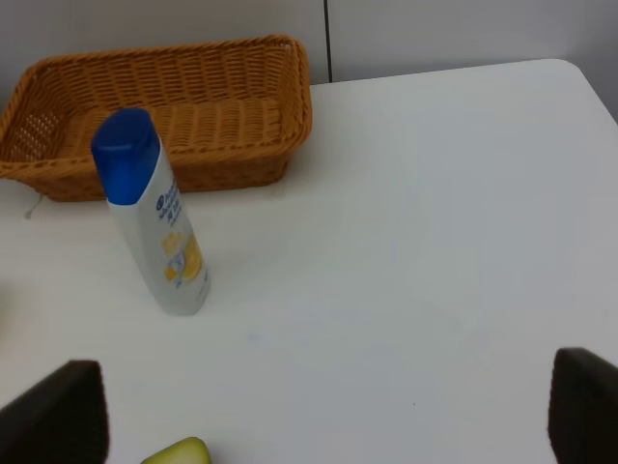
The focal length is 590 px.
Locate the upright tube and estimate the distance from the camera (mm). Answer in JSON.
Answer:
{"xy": [154, 223], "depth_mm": 393}

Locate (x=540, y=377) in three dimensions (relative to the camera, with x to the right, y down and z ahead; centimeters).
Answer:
(16.0, 10.1, 41.5)

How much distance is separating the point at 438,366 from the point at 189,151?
279 millimetres

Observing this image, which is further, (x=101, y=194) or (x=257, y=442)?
(x=101, y=194)

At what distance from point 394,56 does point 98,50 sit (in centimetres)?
34.8

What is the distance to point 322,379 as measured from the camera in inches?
16.83

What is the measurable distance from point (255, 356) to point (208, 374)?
0.037 meters

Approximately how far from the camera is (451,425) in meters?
0.396

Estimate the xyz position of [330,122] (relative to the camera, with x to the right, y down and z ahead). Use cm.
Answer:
(2.1, -12.3, 65.1)

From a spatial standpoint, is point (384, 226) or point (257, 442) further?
point (384, 226)

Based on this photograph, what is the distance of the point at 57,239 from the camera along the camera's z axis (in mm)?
553

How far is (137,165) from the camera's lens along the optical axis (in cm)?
36.5

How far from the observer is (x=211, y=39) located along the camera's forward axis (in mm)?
685

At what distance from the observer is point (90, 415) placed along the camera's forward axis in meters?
0.106

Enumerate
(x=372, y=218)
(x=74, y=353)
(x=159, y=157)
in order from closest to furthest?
1. (x=159, y=157)
2. (x=74, y=353)
3. (x=372, y=218)

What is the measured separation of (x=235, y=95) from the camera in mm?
685

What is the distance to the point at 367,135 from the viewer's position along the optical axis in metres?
0.627

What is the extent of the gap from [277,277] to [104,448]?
0.386m
